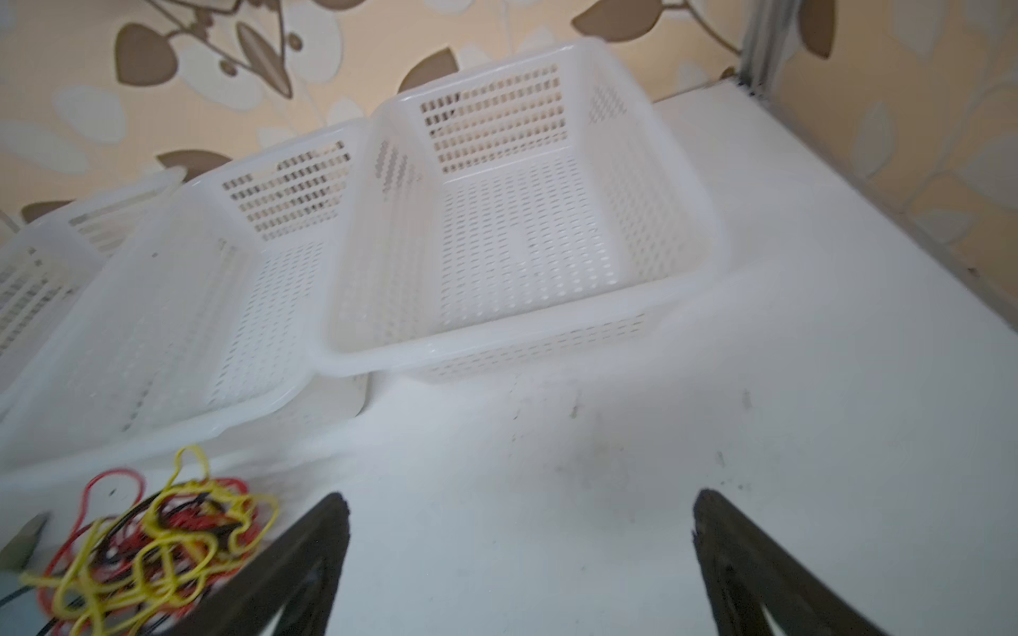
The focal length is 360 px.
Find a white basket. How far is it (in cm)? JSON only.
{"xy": [535, 223], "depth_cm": 38.5}
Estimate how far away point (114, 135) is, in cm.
45.9
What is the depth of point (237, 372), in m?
0.374
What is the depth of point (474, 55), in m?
0.444
